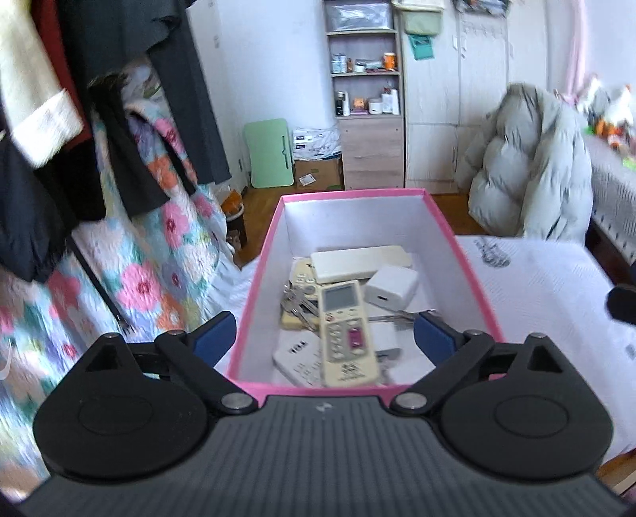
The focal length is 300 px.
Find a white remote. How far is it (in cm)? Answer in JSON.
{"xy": [349, 361], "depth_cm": 27.1}
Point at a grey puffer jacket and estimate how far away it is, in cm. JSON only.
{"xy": [526, 168], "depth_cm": 82.9}
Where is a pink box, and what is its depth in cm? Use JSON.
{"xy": [308, 223], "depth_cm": 43.2}
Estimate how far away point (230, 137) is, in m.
2.189
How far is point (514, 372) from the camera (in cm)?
6.2
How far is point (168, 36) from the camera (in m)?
0.663
